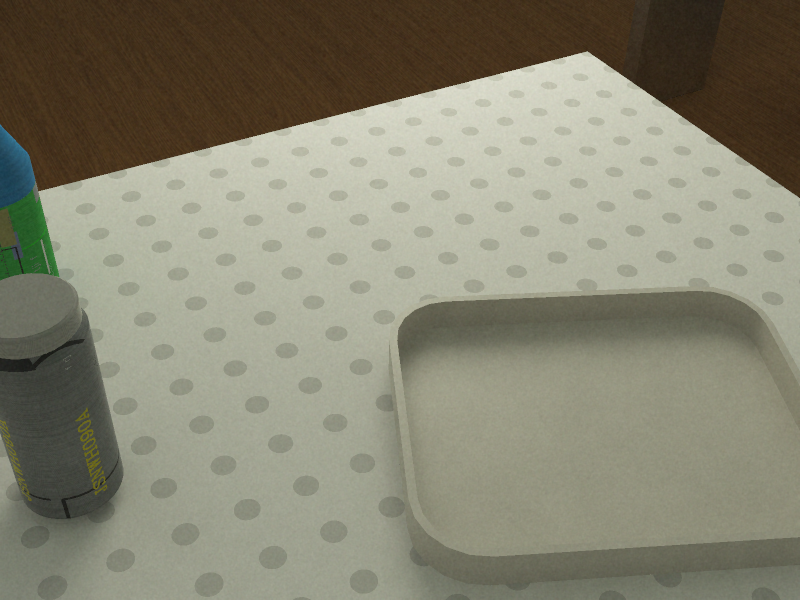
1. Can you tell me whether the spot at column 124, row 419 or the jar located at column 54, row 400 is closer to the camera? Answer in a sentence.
The jar located at column 54, row 400 is closer to the camera.
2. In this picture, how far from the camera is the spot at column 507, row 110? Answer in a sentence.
Its depth is about 101.2 cm.
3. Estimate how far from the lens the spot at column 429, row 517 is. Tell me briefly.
About 62.8 cm from the camera.
